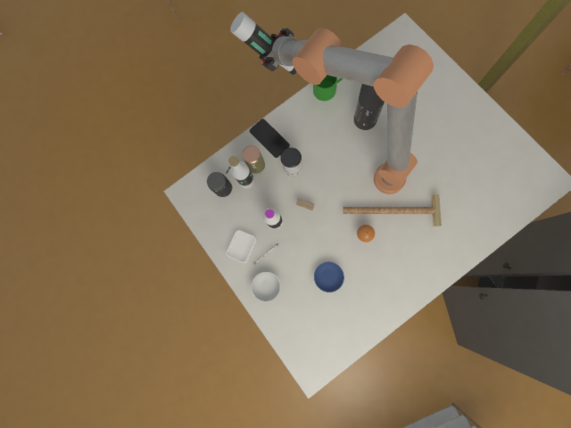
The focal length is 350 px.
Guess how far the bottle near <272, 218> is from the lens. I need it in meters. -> 1.14 metres.
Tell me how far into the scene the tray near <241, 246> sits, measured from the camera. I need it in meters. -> 1.27 metres.
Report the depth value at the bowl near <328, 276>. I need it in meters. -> 1.22 metres.
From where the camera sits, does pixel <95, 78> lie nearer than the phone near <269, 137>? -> No.
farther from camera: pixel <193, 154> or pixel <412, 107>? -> Pixel <193, 154>.
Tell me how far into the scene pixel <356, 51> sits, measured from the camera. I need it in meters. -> 0.77 metres.
